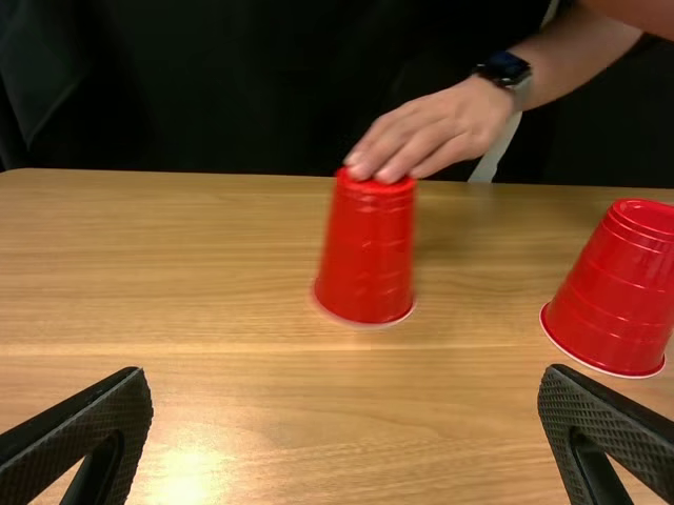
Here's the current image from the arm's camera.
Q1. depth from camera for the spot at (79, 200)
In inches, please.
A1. About 19.6 in from the camera.

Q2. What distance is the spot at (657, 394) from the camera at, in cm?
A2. Its depth is about 29.7 cm.

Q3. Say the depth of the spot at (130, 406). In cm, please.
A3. 7.3 cm or so.

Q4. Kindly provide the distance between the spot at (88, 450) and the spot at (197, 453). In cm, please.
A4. roughly 19.9 cm

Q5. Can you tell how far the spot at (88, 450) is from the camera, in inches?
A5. About 2.4 in from the camera.

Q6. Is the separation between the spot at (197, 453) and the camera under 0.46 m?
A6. Yes

